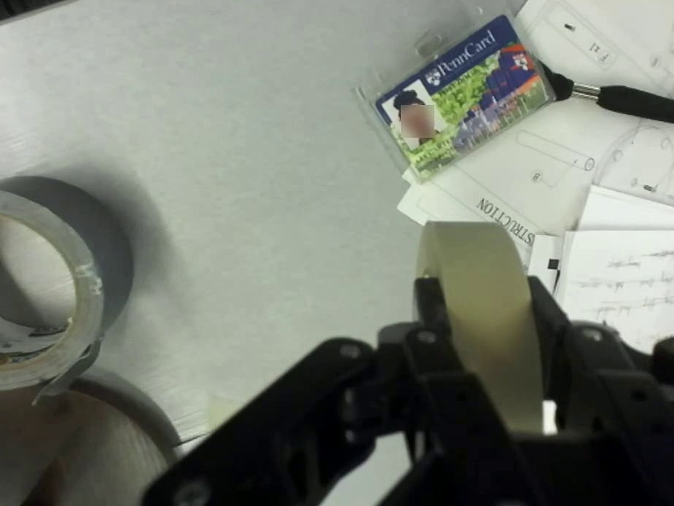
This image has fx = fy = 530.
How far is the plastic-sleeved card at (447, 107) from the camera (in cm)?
29.1
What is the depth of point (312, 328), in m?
0.338
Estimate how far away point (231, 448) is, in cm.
9.1
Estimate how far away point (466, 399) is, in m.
0.097
